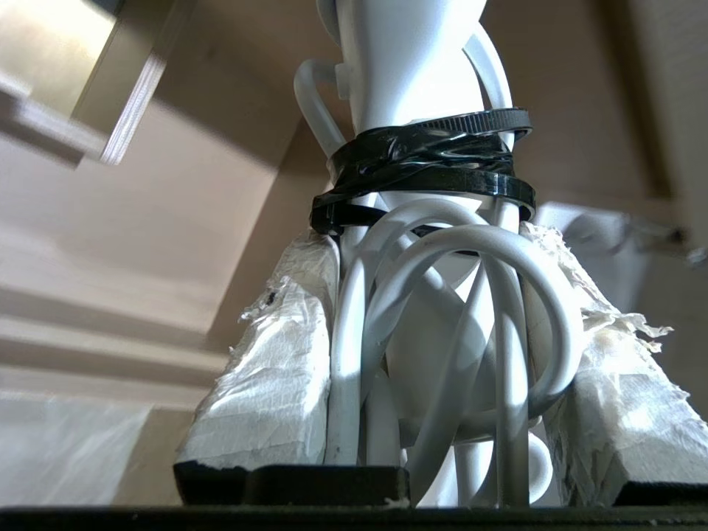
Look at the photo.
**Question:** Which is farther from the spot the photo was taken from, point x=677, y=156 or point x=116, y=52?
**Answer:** Point x=116, y=52.

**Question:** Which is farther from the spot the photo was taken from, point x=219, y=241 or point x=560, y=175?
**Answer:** Point x=219, y=241.

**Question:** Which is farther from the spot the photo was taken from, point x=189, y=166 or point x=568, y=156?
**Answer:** Point x=189, y=166.

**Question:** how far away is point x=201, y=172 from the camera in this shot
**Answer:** 64 cm.

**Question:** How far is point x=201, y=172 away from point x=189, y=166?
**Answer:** 2 cm.

